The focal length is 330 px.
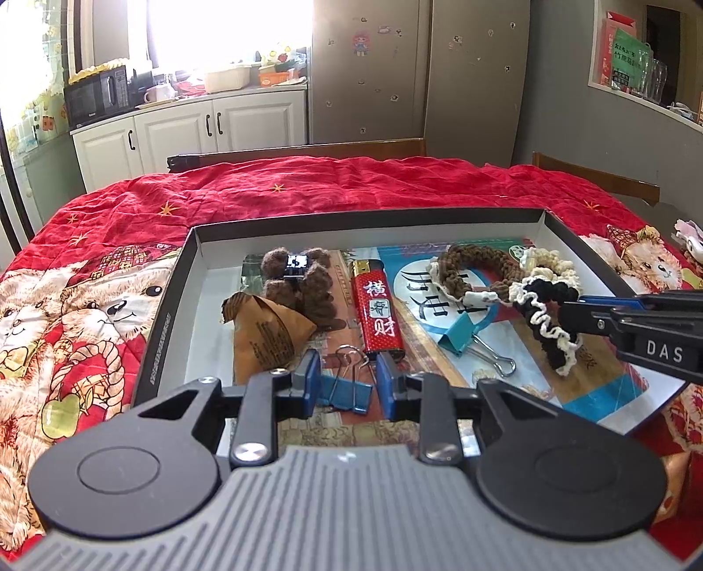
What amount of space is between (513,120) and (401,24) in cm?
64.9

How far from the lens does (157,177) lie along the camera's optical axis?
0.406 m

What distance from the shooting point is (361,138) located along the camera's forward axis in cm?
120.6

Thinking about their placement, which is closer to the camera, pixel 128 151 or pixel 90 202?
pixel 90 202

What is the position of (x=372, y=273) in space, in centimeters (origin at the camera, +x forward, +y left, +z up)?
(22.2, -1.7, 0.4)

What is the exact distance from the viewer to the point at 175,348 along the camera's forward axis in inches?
6.56

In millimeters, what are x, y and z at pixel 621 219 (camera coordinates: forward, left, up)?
(362, -415, 90)

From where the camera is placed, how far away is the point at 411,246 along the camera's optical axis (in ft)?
0.874

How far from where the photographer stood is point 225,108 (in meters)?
1.350

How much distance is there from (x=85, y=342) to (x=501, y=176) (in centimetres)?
53.2

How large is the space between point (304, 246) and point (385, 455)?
0.207 m

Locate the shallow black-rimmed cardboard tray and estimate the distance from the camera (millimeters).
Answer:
[360, 220], 253 millimeters

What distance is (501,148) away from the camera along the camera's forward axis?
1.278 m

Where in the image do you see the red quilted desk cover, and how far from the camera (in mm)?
[308,185], 372 mm

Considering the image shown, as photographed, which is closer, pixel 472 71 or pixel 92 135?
pixel 472 71

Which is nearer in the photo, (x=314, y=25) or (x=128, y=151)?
(x=314, y=25)

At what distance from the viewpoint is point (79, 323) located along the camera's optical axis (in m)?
0.197

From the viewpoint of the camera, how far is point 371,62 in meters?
1.019

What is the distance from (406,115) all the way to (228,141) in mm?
879
